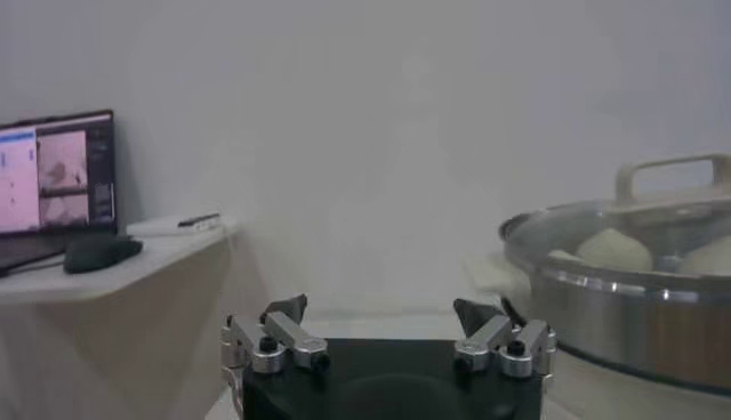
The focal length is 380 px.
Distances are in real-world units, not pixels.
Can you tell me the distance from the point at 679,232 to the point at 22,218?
1.15 metres

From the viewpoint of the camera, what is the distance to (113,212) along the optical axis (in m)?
0.76

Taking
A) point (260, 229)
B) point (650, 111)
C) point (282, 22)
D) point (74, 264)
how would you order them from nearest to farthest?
1. point (74, 264)
2. point (650, 111)
3. point (282, 22)
4. point (260, 229)

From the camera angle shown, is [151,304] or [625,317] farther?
[151,304]

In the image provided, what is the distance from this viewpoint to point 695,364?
9.08 inches

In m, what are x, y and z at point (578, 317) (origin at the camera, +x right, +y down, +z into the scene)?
(0.157, 0.079, 0.277)

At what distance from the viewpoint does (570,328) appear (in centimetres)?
28.4

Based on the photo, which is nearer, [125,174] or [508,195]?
[508,195]

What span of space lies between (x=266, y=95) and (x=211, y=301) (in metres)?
0.44

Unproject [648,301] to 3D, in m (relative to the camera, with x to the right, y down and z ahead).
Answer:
(0.181, 0.058, 0.240)

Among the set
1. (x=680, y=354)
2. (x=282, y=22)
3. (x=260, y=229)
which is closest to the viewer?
(x=680, y=354)

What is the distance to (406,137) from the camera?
68.0 centimetres

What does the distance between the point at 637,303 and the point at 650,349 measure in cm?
3.2

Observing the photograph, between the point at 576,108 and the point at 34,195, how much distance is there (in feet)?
3.51

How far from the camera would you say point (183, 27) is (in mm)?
720

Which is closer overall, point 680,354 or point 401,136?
point 680,354

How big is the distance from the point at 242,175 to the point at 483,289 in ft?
1.84

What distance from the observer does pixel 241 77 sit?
715 millimetres

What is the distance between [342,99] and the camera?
2.261 ft

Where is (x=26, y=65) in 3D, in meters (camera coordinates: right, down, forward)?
(-0.723, -0.309, 0.791)

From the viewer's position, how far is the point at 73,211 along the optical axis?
768 mm

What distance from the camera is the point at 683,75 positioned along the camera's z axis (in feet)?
1.87

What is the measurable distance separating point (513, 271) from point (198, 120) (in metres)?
0.66
